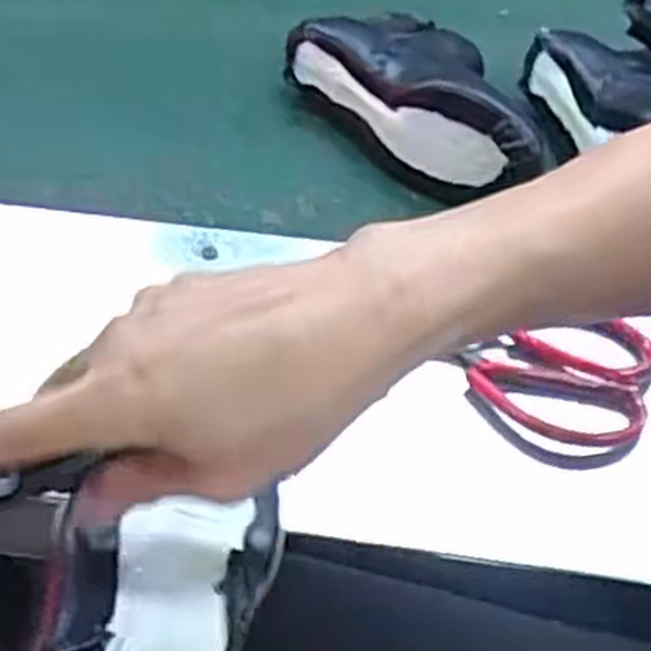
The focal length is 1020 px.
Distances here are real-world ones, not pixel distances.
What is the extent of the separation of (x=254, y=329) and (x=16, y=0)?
77.9 centimetres

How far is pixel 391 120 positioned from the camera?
75.8 cm

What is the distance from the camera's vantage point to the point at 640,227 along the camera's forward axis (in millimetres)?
322

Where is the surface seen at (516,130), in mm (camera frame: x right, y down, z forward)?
(130, -133, 711)

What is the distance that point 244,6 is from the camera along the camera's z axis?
0.951 metres

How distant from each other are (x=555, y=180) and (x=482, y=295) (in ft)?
0.217

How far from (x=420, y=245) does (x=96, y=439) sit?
0.114m

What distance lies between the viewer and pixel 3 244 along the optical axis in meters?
0.693

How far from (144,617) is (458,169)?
0.471 metres

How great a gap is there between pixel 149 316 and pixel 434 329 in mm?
86

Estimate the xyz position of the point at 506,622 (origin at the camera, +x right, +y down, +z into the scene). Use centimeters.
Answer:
(9.0, 14.9, 51.9)

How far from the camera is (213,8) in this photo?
95.0 cm

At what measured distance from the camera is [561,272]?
1.016ft

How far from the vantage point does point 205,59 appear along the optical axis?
0.923 m

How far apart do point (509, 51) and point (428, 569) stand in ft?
1.915

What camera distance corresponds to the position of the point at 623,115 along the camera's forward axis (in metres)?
0.749

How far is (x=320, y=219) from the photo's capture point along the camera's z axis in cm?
73.2

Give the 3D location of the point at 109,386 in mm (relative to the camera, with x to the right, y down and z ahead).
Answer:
(-65, 18, 302)
